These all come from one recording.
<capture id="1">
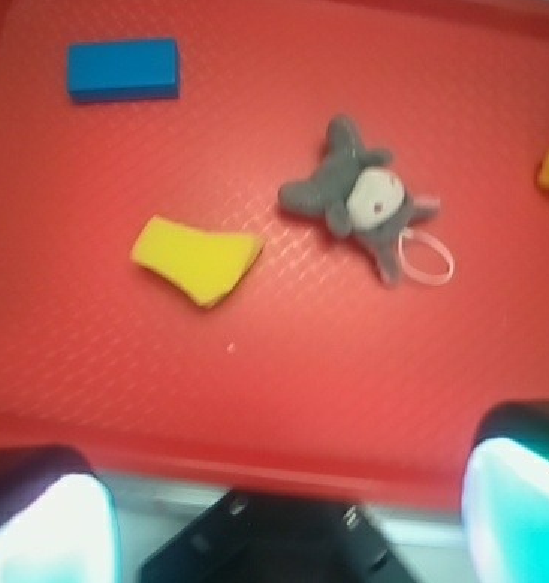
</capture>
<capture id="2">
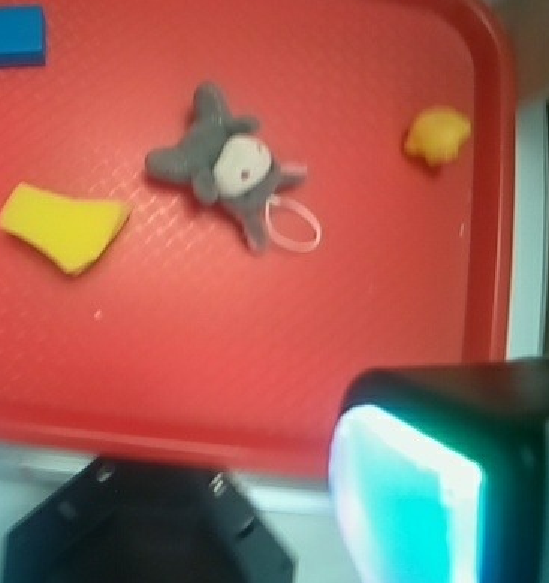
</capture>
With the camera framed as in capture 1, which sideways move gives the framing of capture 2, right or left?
Right
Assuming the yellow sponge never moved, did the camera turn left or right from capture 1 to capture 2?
Right
